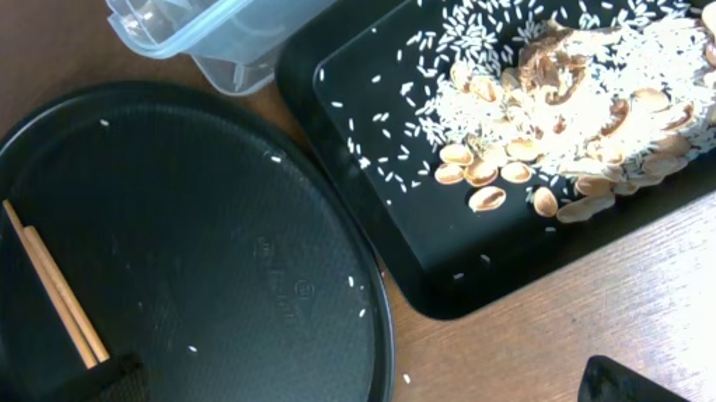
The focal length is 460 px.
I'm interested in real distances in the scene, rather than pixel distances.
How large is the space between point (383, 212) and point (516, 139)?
94mm

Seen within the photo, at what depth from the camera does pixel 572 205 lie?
0.270 meters

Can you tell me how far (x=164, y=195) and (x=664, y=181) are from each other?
0.326m

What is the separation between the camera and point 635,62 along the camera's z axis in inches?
9.98

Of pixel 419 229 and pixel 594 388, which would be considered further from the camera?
pixel 419 229

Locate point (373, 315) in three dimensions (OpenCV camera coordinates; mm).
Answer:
(11, 78, 308)

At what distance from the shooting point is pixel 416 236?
297 millimetres

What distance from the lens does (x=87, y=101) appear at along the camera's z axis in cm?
32.1

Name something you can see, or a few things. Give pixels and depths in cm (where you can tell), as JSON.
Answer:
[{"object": "round tray", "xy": [198, 268], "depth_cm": 33.6}, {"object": "black rectangular tray", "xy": [380, 199], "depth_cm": 29.9}, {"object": "clear tub", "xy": [198, 16]}, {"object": "chopsticks", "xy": [58, 296], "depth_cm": 36.8}]

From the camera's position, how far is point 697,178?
0.248m

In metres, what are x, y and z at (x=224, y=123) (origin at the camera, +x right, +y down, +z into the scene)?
(-0.091, -0.053, 0.313)

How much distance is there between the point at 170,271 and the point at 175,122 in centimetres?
11.0

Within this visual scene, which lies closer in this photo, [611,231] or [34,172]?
[611,231]

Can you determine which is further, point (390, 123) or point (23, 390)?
point (23, 390)

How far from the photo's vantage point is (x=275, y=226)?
1.040ft

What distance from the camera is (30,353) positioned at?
15.18 inches

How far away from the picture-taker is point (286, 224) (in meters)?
0.315

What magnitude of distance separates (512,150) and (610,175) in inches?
2.26
